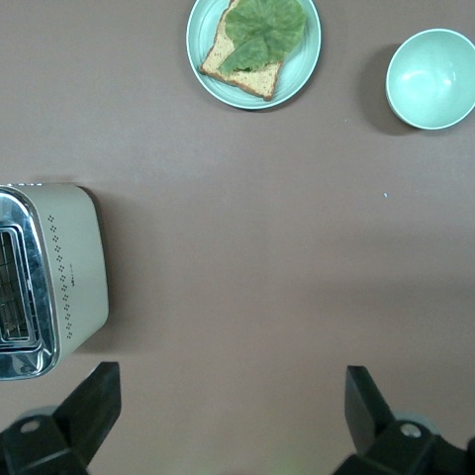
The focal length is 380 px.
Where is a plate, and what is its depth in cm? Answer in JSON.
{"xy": [297, 69], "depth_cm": 57.5}
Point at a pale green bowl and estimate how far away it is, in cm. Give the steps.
Location: (435, 74)
Edges: (434, 29), (434, 129)
Apparent size = 129 − 29 = 100 px
True size ≈ 13.5 cm
Depth = focal length × true size / apparent size = 380 × 13.5 / 100 = 51.3 cm
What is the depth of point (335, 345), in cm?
65.5
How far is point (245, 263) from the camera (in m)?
0.638
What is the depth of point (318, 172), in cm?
61.0
